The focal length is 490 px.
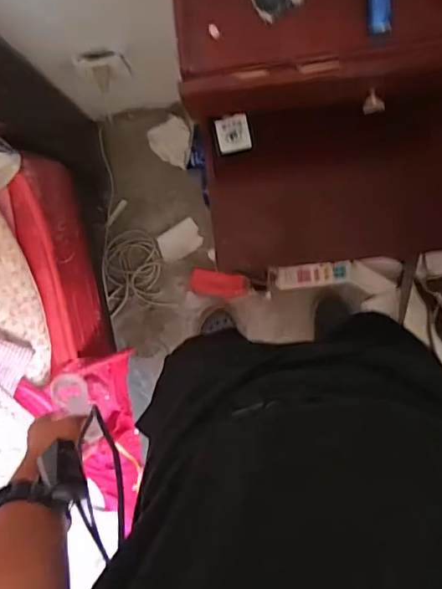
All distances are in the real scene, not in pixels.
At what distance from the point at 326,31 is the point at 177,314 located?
803 mm

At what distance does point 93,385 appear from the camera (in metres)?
0.868

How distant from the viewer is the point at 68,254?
0.895 m

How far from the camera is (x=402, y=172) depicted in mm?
795

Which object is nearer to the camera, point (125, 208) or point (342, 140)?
point (342, 140)

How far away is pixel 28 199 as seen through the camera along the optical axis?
842mm

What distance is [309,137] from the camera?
31.57 inches

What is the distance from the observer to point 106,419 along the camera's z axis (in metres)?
0.940

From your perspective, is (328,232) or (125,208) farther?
(125,208)

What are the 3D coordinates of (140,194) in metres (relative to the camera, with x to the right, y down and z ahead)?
(-0.193, -0.236, 1.240)

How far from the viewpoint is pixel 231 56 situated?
0.537 meters

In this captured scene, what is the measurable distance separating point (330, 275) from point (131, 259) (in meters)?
0.483

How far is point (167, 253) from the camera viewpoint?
1233mm

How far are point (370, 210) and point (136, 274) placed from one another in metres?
0.607

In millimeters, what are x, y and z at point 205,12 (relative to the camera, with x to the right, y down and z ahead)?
(-14, -282, 535)

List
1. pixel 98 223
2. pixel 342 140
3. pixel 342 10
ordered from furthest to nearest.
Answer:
pixel 98 223
pixel 342 140
pixel 342 10

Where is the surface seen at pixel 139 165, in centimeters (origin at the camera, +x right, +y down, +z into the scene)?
(-19.1, -30.0, 122.4)

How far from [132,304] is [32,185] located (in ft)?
1.465

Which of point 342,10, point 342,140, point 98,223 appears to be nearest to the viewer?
point 342,10

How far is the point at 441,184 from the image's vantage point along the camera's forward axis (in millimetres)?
782

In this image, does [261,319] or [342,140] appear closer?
[342,140]

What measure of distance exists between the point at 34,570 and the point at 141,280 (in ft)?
3.017

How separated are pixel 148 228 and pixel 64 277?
0.404m
